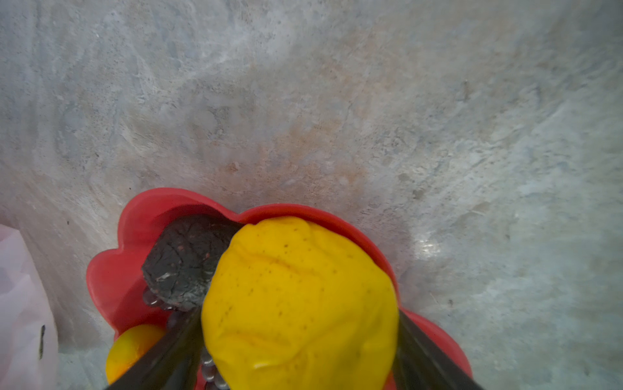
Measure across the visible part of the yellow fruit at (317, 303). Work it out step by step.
Real size ~ 6.9 cm
Edges: (204, 303), (397, 303)
Size in the image = 397 - 204 = 193 px
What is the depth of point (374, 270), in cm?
7.9
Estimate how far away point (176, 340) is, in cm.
7.4
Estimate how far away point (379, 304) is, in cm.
7.4
